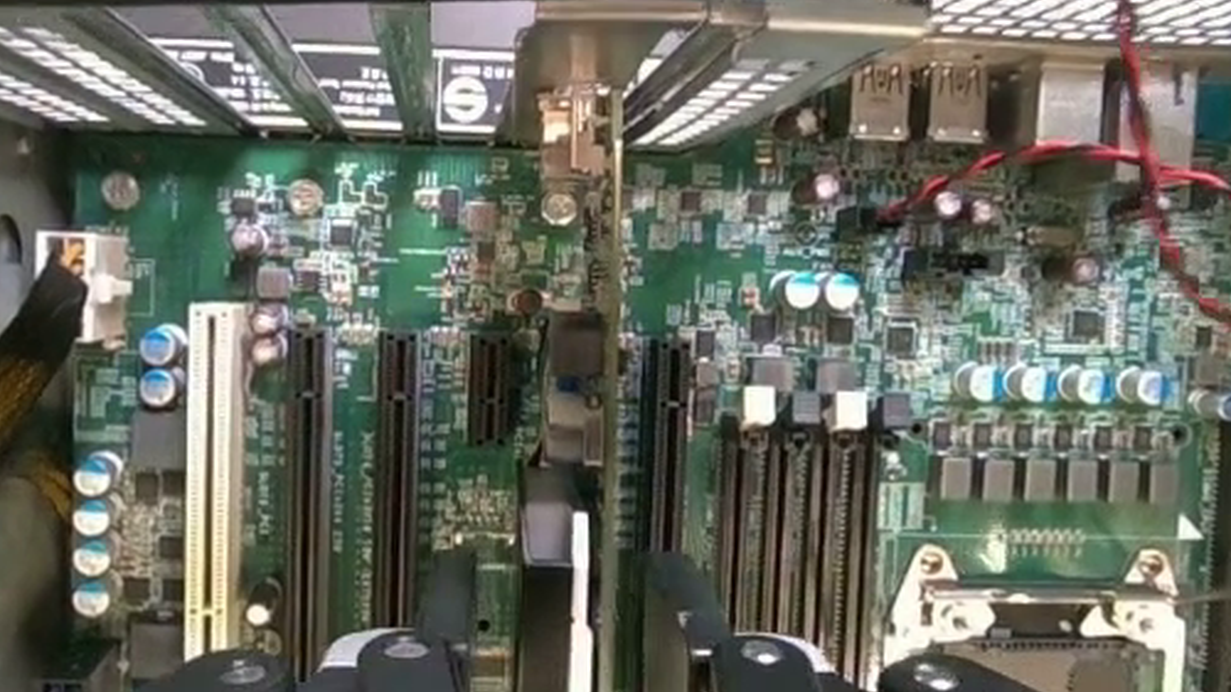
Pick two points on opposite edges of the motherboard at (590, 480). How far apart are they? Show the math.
True size ≈ 27.0 cm
Edge pixels: (75, 480), (1217, 480)
Apparent size = 1217 - 75 = 1142 px
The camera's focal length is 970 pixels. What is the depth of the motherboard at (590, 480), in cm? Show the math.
Distance = focal length × true size / apparent size = 970 × 27.0 / 1142 = 22.9 cm
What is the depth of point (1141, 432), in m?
0.231
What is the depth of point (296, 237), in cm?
22.2
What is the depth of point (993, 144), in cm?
21.8
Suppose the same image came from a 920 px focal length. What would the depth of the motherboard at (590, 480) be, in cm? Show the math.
Distance = focal length × true size / apparent size = 920 × 27.0 / 1142 = 21.8 cm
